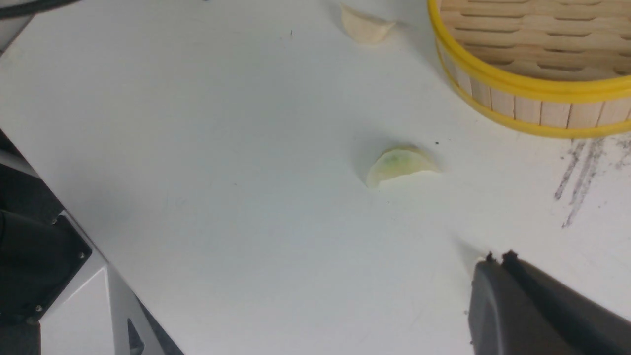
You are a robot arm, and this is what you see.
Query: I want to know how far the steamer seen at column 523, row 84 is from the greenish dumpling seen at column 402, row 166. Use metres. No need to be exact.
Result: 0.11 metres
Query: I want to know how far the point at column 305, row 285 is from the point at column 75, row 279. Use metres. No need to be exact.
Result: 0.28 metres
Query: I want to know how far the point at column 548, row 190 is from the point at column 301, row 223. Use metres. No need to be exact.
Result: 0.20 metres
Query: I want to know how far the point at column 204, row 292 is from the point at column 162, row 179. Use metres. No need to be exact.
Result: 0.14 metres
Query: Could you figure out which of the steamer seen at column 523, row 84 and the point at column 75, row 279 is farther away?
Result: The point at column 75, row 279
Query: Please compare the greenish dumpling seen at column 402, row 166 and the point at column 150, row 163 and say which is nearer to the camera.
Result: The greenish dumpling seen at column 402, row 166
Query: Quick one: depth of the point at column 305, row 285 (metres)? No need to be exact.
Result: 0.38 metres
